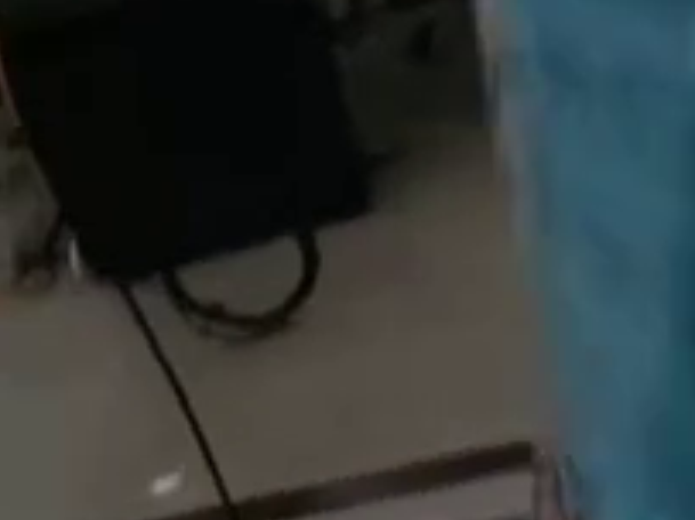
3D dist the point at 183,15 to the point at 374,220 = 0.53 m.
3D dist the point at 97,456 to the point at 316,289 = 0.52 m.
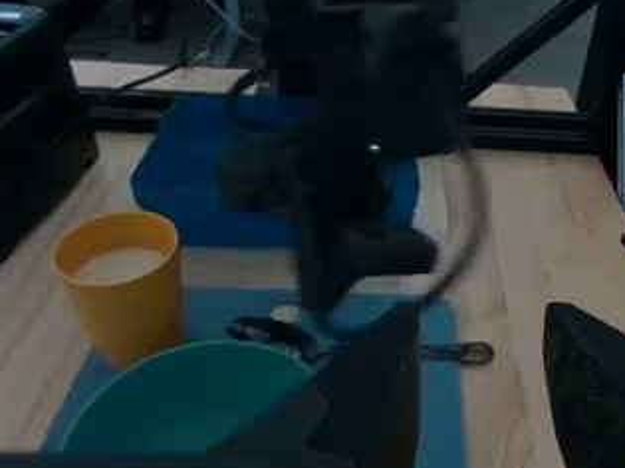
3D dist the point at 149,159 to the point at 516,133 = 0.43 m.
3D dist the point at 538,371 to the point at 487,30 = 3.23 m.
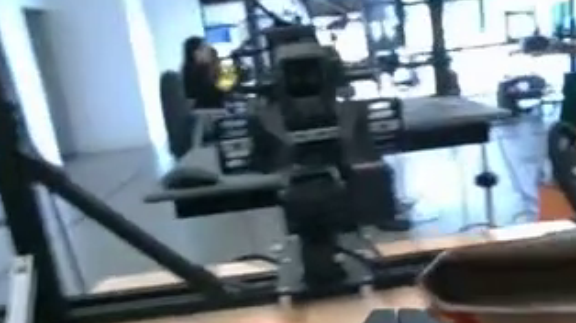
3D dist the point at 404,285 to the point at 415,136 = 0.51 m.
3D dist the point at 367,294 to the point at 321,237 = 0.09 m.
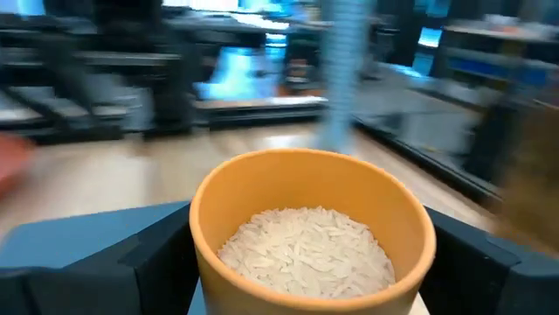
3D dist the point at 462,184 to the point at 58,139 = 0.59 m.
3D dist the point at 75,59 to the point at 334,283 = 0.26 m.
